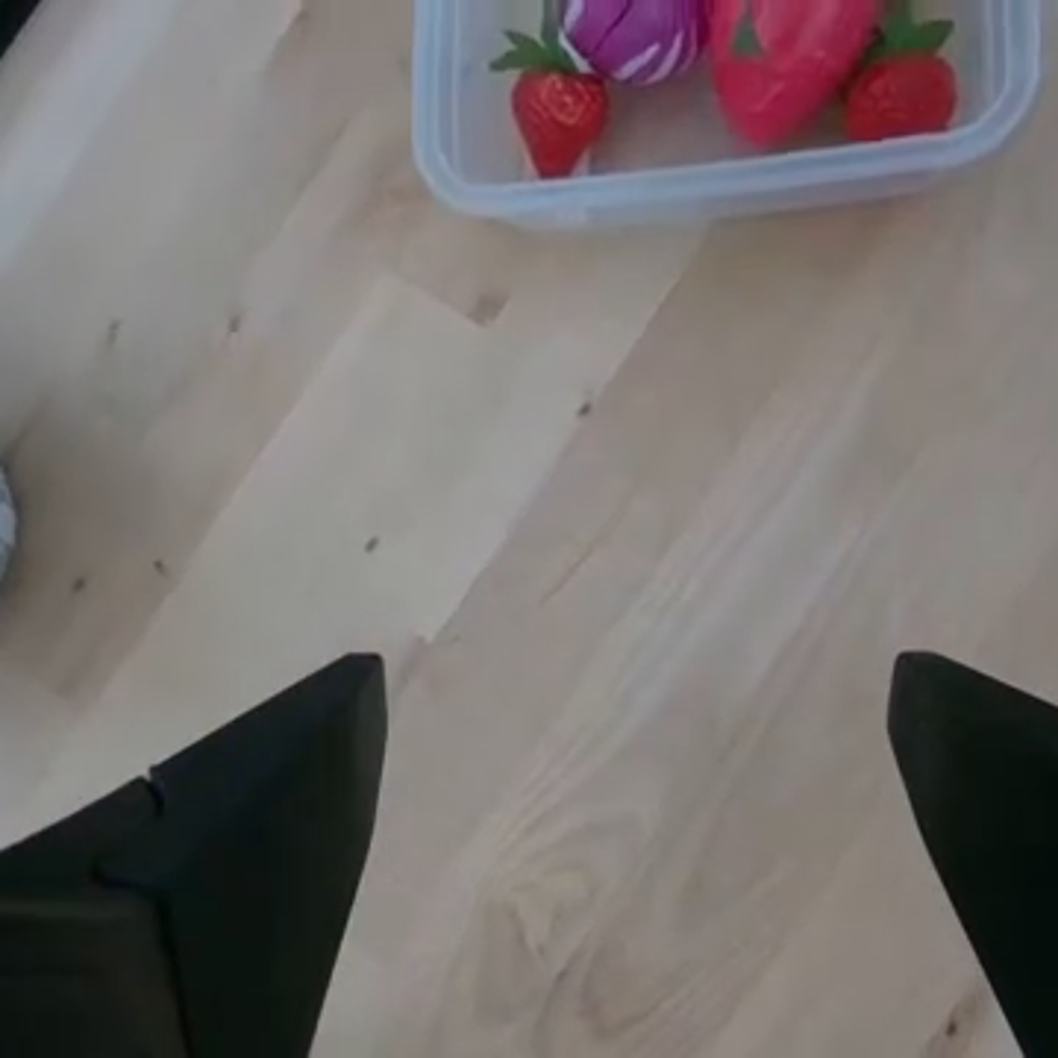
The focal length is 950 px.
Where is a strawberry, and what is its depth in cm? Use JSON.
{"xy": [562, 101], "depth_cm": 30.1}
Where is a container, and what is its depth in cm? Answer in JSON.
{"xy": [674, 171], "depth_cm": 26.7}
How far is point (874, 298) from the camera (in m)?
0.30
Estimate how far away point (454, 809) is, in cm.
30.6
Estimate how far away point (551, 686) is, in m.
0.30
